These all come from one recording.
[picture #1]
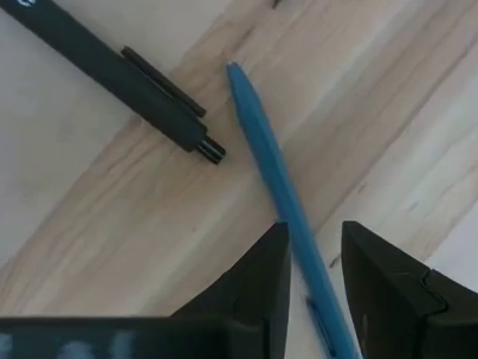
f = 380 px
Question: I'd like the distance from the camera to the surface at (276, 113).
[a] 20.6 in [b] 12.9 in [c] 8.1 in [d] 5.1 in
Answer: d

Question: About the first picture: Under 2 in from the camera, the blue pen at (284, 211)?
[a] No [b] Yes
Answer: a

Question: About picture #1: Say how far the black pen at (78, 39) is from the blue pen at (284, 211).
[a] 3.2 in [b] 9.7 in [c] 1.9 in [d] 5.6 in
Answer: a

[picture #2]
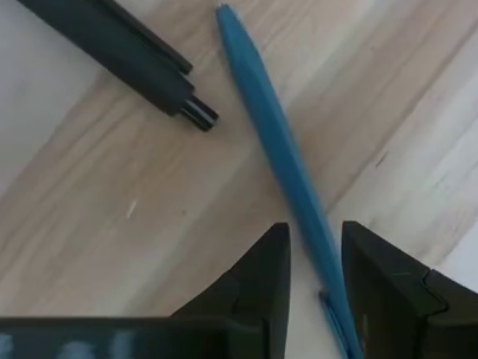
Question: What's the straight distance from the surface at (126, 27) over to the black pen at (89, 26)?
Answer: 0.3 in

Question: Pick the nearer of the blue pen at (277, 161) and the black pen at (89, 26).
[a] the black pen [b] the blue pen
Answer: a

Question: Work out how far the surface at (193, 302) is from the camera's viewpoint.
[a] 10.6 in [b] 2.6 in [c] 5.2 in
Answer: b

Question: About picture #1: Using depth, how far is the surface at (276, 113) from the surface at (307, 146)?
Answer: 0.7 in

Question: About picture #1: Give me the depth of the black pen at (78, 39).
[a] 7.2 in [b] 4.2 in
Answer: b

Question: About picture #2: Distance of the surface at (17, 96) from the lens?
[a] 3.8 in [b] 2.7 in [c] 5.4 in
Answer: a

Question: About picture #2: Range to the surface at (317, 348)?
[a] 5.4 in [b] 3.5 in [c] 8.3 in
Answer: a

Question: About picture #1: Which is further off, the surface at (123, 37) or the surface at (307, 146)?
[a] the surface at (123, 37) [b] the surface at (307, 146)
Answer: b

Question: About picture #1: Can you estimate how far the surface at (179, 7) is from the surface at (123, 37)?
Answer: 0.7 in

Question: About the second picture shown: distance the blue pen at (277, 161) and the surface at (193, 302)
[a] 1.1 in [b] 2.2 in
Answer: b

